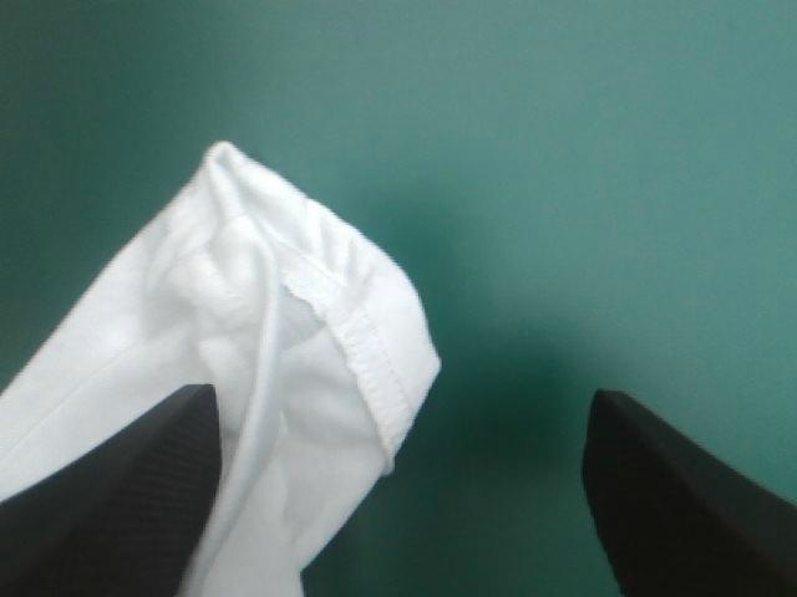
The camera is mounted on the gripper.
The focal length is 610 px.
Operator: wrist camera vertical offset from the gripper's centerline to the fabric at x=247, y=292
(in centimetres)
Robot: Up by 2.1 centimetres
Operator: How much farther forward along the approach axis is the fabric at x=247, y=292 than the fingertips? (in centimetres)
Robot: 2.1 centimetres
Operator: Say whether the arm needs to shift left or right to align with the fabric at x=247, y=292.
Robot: Left
